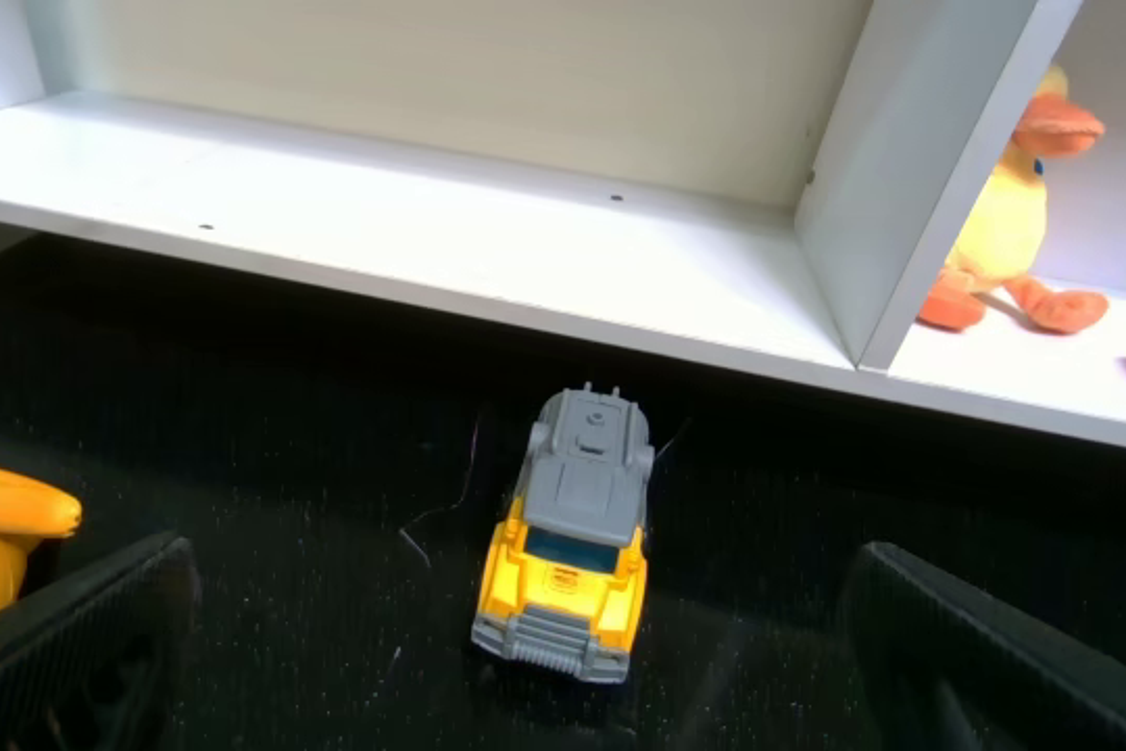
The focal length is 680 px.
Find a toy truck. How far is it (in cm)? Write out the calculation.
Pixel: (566, 564)
Endpoints: (546, 666), (606, 395)
Apparent span = √((606 − 546)² + (666 − 395)²) = 278 px
Physical span ≈ 10.8 cm
Depth = focal length × physical span / apparent span = 680 × 10.8 / 278 = 26.4 cm
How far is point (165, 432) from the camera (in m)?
0.348
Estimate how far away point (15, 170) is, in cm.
36.6
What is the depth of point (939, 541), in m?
0.339
